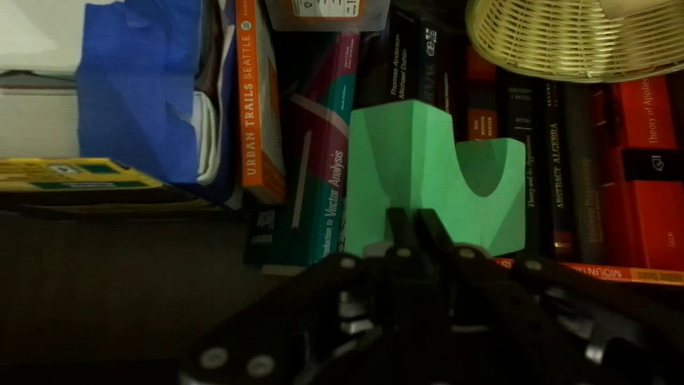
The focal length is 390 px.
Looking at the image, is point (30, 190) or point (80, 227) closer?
point (30, 190)

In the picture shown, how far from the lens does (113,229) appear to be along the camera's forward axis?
439 millimetres

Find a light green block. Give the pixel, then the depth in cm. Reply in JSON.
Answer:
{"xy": [385, 160], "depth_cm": 17.3}

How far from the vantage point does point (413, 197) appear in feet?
0.53

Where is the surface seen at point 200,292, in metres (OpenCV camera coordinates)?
(-0.159, 0.112, 0.438)

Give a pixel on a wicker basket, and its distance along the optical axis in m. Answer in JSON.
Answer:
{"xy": [576, 37], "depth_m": 0.346}

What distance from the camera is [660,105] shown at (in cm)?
35.6

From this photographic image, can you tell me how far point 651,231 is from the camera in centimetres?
33.1

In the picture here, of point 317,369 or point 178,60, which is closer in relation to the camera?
point 317,369

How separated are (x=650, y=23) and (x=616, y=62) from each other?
1.48 inches

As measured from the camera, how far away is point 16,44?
0.715 ft

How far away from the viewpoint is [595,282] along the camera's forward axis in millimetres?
112

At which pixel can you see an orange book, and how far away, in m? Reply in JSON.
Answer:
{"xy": [250, 117], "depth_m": 0.274}

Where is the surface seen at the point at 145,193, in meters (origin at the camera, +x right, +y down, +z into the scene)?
(-0.118, 0.001, 0.235)

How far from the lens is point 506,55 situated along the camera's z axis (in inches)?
13.09

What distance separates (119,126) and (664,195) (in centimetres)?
42.2

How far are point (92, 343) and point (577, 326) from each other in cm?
47.1

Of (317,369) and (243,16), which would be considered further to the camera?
(243,16)

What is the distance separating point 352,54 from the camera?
34.9 centimetres

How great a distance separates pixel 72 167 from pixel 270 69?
21.1cm
